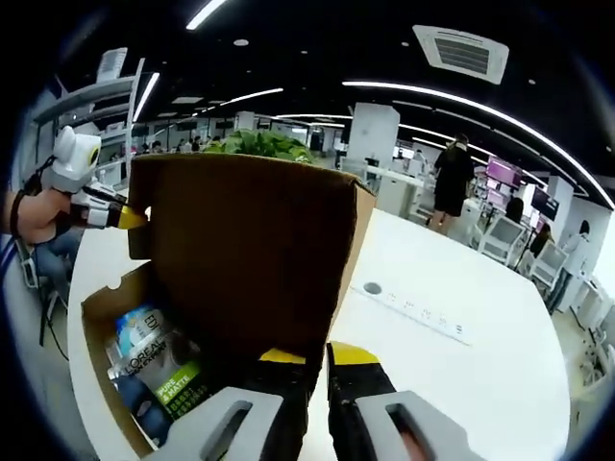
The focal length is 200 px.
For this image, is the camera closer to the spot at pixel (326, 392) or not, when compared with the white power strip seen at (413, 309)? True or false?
true
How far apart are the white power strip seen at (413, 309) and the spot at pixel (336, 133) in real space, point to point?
They're about 5.85m apart.
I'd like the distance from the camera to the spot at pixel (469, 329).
It's about 0.32m away.
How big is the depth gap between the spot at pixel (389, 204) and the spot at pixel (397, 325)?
Close to 2.58m.
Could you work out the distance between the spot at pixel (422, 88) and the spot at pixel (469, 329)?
Looks like 3.97m.
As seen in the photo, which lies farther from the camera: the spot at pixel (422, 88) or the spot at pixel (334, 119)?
I'd go with the spot at pixel (334, 119).
